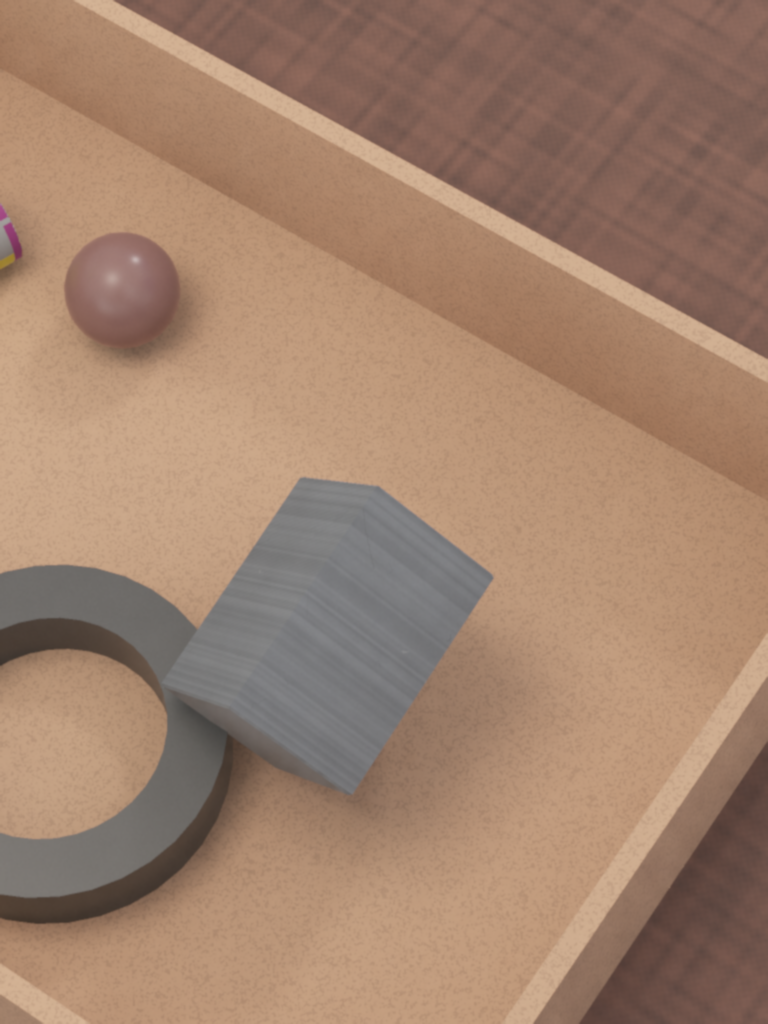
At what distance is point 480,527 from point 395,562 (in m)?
0.106

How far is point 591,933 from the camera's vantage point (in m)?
0.837

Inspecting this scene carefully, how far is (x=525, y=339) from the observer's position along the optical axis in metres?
0.994

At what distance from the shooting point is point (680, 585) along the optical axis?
3.176 ft

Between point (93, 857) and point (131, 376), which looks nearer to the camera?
point (93, 857)

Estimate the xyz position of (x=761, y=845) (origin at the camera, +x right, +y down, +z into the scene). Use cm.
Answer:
(12.0, 10.6, 92.8)

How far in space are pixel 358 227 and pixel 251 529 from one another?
0.365 feet

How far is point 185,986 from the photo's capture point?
0.908m

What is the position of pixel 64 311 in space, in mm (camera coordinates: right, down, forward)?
(-112, -70, 1023)

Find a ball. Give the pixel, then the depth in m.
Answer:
(122,290), 0.984 m

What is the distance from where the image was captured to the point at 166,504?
3.238ft

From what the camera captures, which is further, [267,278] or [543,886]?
[267,278]

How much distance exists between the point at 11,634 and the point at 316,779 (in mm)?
122

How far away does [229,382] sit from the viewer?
1.008 m

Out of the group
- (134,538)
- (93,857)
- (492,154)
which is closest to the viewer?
(93,857)

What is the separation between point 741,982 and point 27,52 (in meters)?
0.416

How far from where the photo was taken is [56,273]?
1.031 metres

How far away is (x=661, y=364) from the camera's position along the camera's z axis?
951mm
